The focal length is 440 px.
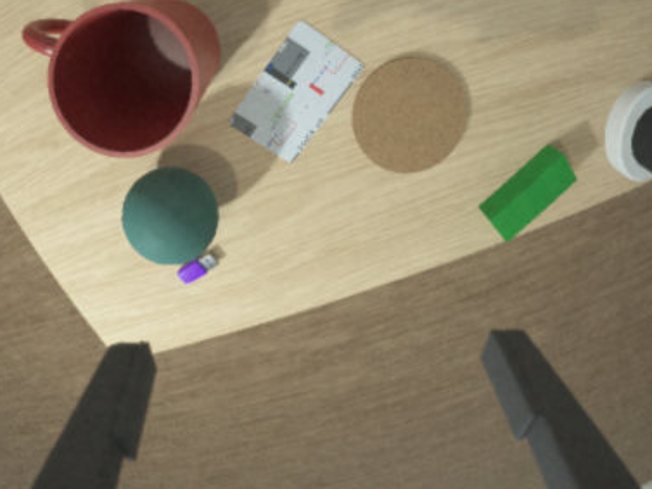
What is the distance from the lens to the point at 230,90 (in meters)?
0.278

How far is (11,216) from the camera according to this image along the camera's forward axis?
1035 millimetres

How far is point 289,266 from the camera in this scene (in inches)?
14.11

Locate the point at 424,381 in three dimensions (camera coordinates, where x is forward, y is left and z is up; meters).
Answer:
(1.587, -0.374, -0.510)

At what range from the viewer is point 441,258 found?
0.374 metres

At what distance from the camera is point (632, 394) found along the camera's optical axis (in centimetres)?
200.3

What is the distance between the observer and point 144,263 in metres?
0.340

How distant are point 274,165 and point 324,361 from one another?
4.053 ft

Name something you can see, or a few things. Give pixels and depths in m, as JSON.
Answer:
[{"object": "mug", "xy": [127, 73], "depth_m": 0.256}, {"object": "card", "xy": [296, 92], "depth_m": 0.284}, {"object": "ball", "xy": [170, 216], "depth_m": 0.253}, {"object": "plug", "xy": [198, 268], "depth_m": 0.338}, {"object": "block", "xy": [528, 192], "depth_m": 0.321}, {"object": "coaster", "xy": [409, 114], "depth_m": 0.298}]

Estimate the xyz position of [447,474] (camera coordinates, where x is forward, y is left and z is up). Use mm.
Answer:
(2063, -653, -1200)

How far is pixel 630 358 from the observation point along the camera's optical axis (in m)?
1.789

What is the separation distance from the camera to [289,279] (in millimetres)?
365

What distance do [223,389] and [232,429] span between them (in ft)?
0.838
